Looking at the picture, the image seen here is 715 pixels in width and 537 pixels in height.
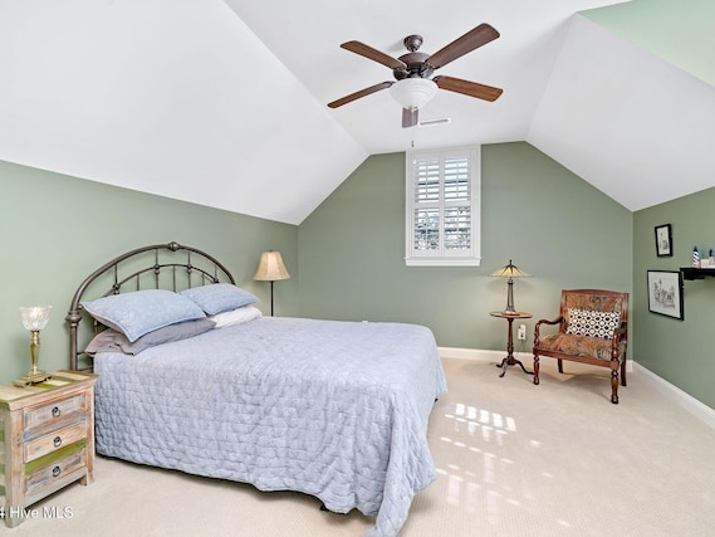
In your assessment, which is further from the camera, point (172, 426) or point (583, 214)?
point (583, 214)

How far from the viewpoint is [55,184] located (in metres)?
2.50

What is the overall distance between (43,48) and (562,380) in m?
4.90

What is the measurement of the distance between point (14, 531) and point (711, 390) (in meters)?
4.55

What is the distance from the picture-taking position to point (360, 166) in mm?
5367

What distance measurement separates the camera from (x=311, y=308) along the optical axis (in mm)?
5631

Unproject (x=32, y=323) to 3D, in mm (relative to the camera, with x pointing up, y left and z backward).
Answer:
(-303, 1781, -2065)

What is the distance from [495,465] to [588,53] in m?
2.81

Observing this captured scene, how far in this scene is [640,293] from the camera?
13.7 feet

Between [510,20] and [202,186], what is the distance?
2832 millimetres

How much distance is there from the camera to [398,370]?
205cm

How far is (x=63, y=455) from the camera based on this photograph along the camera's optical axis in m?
2.04

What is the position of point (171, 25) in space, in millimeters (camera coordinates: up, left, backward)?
(1389, 1065, -2154)

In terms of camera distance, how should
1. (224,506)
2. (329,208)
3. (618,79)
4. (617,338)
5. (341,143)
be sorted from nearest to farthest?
1. (224,506)
2. (618,79)
3. (617,338)
4. (341,143)
5. (329,208)

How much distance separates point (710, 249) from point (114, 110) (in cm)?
442

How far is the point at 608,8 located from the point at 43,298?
3.92 m

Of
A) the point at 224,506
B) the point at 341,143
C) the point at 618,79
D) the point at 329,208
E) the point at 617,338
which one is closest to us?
the point at 224,506

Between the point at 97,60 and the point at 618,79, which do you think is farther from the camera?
the point at 618,79

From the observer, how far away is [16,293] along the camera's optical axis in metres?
2.26

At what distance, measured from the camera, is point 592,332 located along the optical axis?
392 centimetres

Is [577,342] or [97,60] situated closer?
[97,60]

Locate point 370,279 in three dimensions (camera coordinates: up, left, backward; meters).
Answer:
(-0.16, -0.18, -5.35)

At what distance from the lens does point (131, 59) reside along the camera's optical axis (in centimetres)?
219
